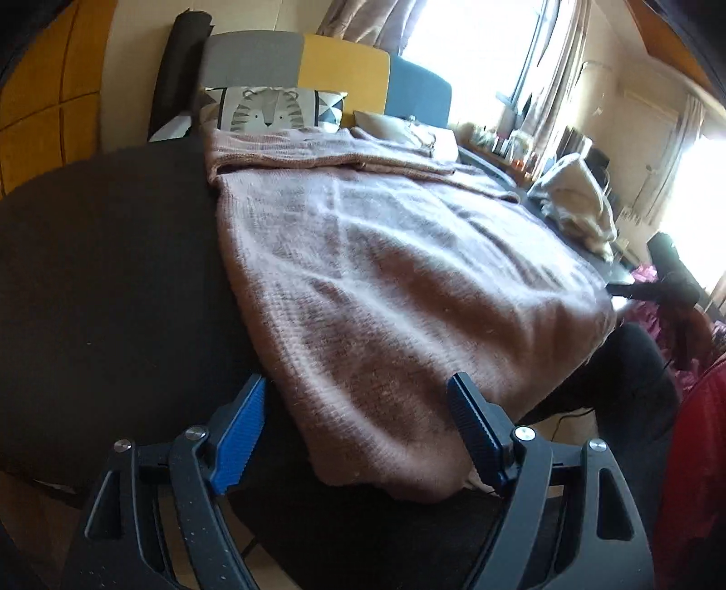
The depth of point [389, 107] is 0.968 metres.
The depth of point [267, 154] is 0.295 metres.
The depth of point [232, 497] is 0.092 metres.
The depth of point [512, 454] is 0.066 metres.
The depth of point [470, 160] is 1.082 metres.
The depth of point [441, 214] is 0.283 metres.
